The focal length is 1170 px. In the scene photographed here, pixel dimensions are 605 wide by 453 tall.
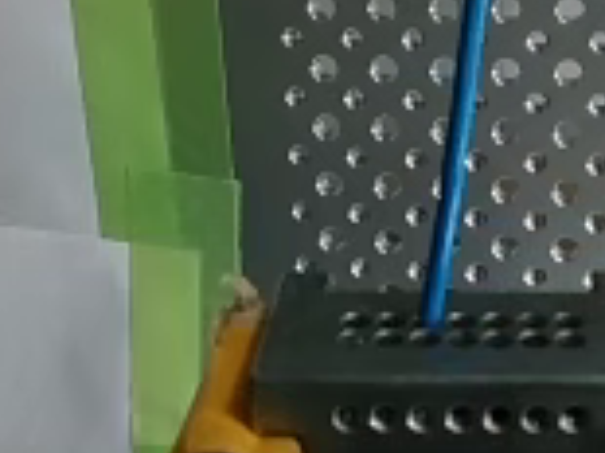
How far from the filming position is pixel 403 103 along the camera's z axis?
0.38 metres

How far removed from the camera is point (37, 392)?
18.20 inches

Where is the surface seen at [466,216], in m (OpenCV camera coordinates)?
(0.055, -0.003, 0.390)

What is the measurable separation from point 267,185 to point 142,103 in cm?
5.0

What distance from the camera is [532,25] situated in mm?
362

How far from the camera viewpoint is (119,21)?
397 mm

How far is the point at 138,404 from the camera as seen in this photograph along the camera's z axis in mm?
447

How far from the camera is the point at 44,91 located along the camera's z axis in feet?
1.36

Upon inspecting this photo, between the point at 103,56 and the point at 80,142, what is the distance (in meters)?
0.03

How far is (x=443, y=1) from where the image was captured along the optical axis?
36.7 cm

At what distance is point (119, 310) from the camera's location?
17.20 inches

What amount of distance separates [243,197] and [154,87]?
0.05m

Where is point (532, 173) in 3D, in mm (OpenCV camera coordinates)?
(75, -17, 379)

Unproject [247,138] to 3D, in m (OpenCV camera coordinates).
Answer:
(-0.018, -0.030, 0.400)

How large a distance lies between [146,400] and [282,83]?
0.441 ft

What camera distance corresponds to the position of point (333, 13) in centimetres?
37.7

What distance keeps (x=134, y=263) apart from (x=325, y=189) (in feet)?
0.25
